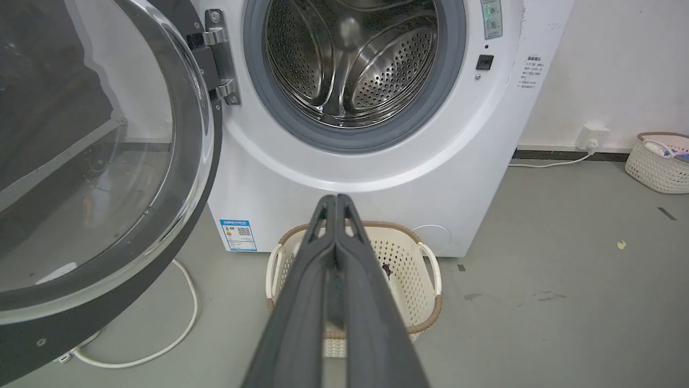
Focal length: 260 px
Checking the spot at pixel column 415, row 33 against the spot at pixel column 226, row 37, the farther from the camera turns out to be the spot at pixel column 415, row 33.
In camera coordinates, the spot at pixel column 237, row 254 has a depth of 703 mm.
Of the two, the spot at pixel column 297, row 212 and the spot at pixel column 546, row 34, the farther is the spot at pixel column 297, row 212.
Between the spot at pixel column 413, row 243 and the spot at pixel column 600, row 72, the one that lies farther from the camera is the spot at pixel column 600, row 72.
